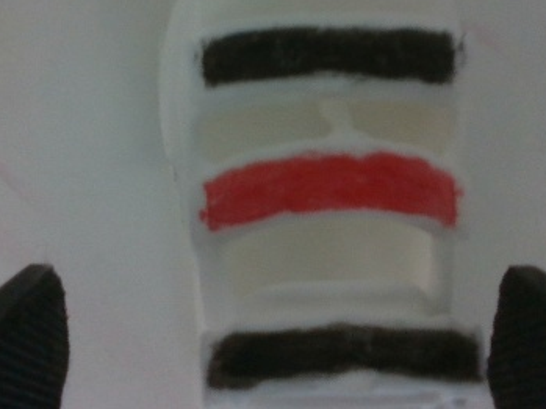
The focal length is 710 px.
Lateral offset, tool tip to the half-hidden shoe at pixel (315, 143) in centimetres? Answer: Right by 0.6 centimetres.
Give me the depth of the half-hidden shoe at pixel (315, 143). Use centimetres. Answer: About 12.3 centimetres.
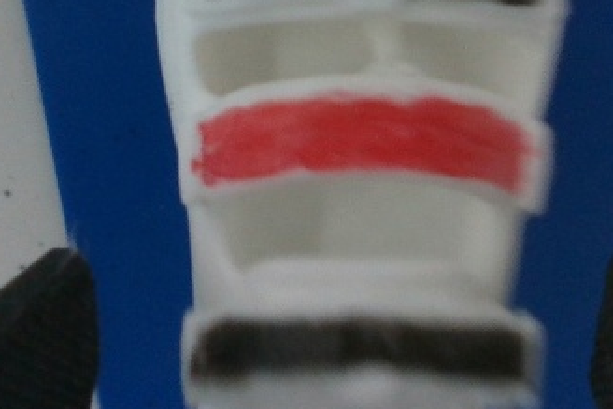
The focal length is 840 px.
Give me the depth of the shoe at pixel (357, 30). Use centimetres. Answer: About 11.4 centimetres.
